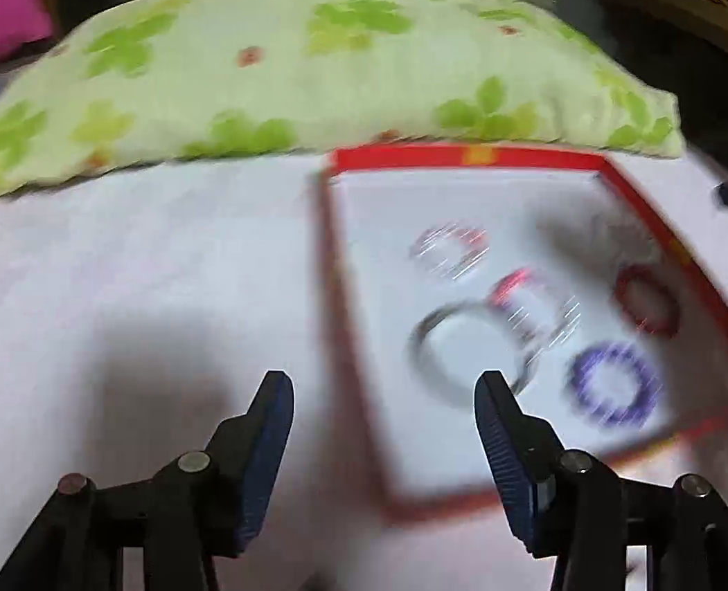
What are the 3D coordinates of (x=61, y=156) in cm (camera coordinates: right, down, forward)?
(-28.8, -12.6, 31.2)

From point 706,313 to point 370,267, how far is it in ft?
0.850

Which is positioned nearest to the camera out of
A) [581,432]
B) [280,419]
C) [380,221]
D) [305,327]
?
[280,419]

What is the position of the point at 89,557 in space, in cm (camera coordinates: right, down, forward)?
(-5.2, 5.0, 5.7)

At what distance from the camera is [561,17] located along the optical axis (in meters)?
0.782

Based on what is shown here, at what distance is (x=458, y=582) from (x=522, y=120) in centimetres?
39.7

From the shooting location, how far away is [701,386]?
209 millimetres

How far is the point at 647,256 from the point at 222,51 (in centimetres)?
40.5

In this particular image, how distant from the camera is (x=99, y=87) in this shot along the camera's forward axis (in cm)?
30.2

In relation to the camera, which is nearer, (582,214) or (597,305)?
(597,305)

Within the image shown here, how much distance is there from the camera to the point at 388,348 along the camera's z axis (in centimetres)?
22.5

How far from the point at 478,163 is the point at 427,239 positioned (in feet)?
0.359

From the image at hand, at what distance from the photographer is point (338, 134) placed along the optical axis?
35.5 cm

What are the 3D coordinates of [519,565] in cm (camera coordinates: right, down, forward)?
(6.8, 12.2, 15.3)

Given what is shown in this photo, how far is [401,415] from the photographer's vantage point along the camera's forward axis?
200mm

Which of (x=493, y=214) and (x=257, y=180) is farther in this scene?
(x=257, y=180)

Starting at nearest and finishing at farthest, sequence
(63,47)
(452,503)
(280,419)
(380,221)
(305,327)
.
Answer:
(280,419) < (452,503) < (305,327) < (380,221) < (63,47)

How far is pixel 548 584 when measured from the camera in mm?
146

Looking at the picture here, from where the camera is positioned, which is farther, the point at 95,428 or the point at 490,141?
the point at 490,141

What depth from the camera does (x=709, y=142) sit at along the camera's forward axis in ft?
2.226

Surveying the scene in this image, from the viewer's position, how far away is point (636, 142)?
410 millimetres

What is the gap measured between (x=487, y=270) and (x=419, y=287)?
0.049 meters

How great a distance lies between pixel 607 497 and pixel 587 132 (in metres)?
0.451
